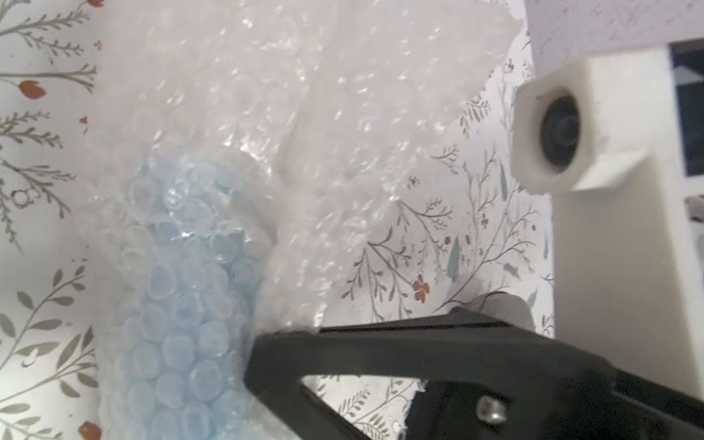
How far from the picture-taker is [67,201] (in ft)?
0.461

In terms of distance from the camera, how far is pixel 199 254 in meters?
0.137

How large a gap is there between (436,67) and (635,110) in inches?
1.95

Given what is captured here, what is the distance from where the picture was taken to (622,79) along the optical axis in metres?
0.125

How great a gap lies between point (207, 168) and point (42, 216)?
0.196 feet

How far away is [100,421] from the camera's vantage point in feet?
0.450

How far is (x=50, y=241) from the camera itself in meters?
0.134

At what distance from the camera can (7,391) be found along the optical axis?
0.117m

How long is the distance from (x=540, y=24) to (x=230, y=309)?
0.535m

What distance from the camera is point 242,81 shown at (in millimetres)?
149

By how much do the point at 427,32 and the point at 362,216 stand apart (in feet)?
0.172

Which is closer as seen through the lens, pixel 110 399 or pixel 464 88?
pixel 110 399

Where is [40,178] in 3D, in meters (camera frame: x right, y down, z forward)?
(-0.107, -0.014, 0.135)

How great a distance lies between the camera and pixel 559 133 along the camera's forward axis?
136 mm

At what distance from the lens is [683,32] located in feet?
1.689

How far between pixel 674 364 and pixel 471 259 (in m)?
0.253

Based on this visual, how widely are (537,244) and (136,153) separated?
418 millimetres

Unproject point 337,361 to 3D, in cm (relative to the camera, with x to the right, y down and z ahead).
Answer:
(-0.5, 3.7, 12.4)

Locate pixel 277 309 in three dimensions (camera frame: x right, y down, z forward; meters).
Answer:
(-0.025, 0.027, 0.141)

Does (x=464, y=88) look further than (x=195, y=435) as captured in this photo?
Yes
